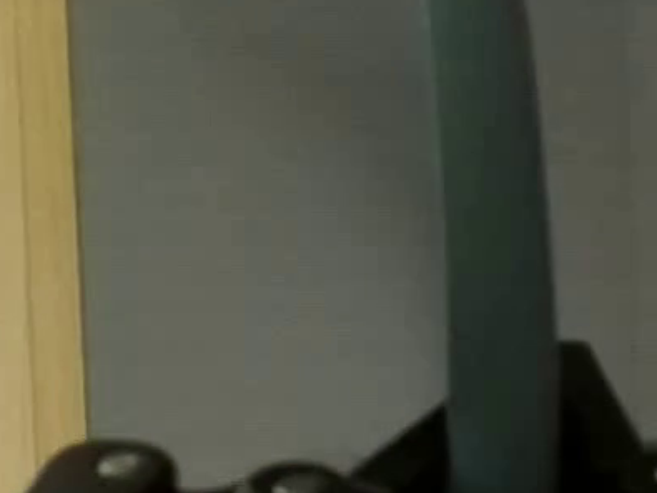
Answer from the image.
**Is the surface at 325,114 in front of the surface at 22,448, as seen from the camera?**
no

**Estimate the camera's range to the surface at 656,155. Tell me briefly.**
Close to 463 millimeters.

**Does the surface at 42,310 lie farther from the camera than the surface at 519,169?**
yes

**What's the distance between the surface at 325,114 and the surface at 652,2? Tell me briefly.**
About 202 millimeters, straight-line.

**The surface at 370,320 is it farther from camera than the surface at 652,2?**
no

**How far from the surface at 370,320 is the surface at 519,169? Tell me briefly.**
Close to 173 millimeters.

**Distance from the surface at 22,448 to the surface at 656,155? Tell me briefly.**
Just about 286 millimeters.

